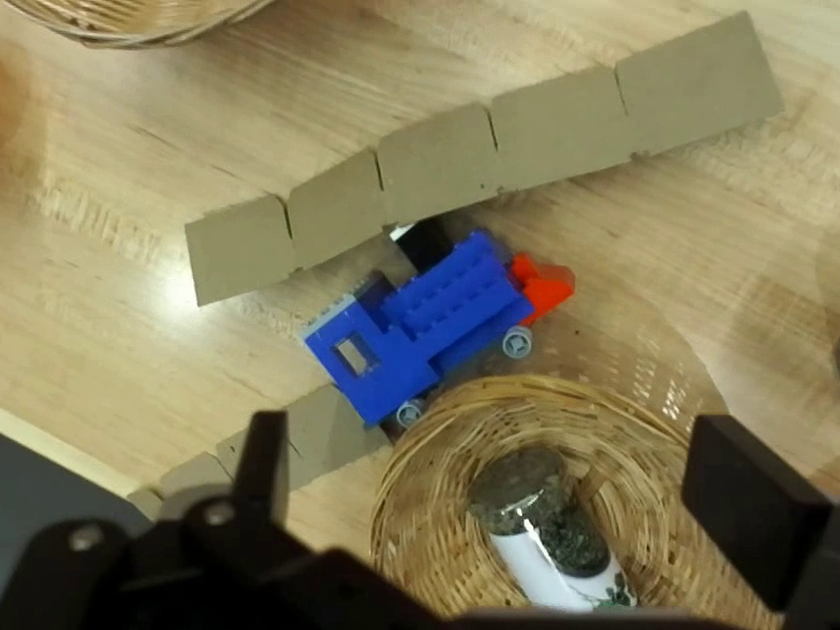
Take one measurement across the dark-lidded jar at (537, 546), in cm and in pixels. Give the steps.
True size ≈ 4.3 cm
Opposite edges: (505, 563), (590, 519)
Size in the image = √((590 − 505)² + (563 − 519)²) = 96 px
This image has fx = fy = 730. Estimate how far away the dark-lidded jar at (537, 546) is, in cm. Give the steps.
Distance from the camera = focal length × true size ÷ size in the image = 730 × 4.3 ÷ 96 = 32.7 cm
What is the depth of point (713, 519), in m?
0.149
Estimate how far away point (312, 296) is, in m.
0.368
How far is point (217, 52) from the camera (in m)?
0.334
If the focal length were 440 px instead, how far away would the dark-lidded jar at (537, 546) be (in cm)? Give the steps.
Distance from the camera = focal length × true size ÷ size in the image = 440 × 4.3 ÷ 96 = 19.7 cm
